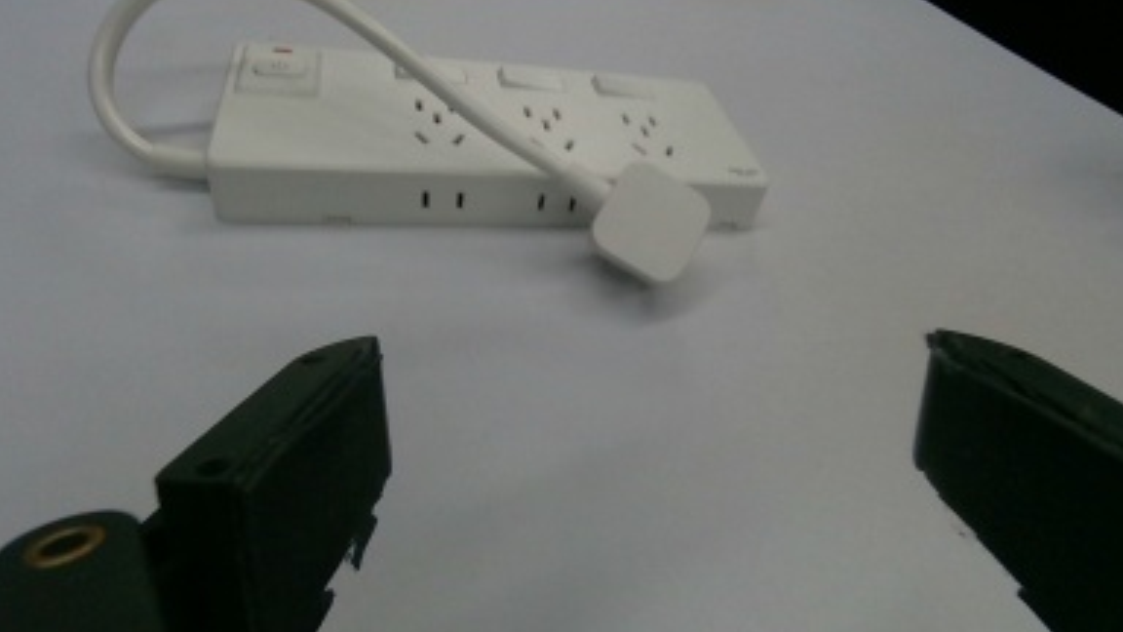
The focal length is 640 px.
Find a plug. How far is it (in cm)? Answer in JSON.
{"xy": [650, 217], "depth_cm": 22.1}
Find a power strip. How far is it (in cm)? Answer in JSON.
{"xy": [340, 144], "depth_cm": 22.5}
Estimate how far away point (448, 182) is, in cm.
23.2
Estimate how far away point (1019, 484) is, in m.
0.075
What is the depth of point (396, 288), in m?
0.219
